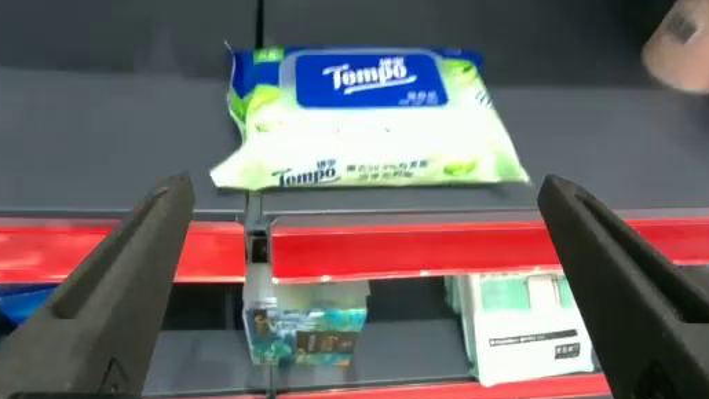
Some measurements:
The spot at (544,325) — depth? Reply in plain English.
Measured from the camera, the spot at (544,325) is 25.8 in away.

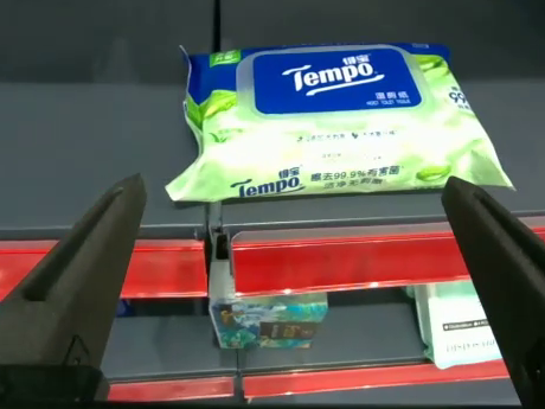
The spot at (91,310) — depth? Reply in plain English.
Measured from the camera, the spot at (91,310) is 3.3 in away.

